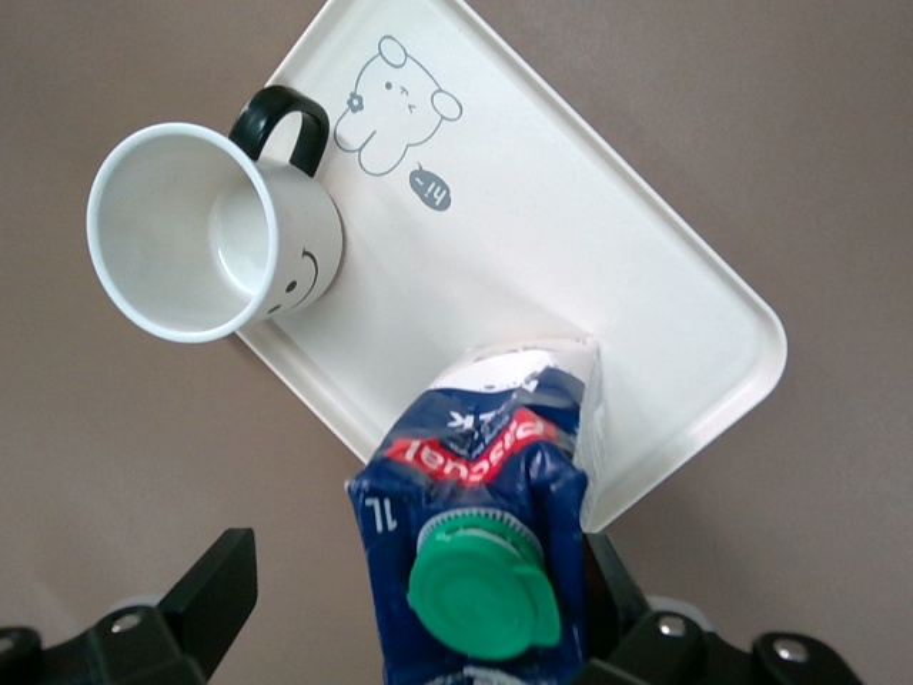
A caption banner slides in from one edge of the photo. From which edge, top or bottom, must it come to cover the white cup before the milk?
top
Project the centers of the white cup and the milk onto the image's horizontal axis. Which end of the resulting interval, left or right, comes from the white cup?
left
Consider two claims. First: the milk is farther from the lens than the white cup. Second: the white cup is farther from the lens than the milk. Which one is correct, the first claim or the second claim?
the second claim
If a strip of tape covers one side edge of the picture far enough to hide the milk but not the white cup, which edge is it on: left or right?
right
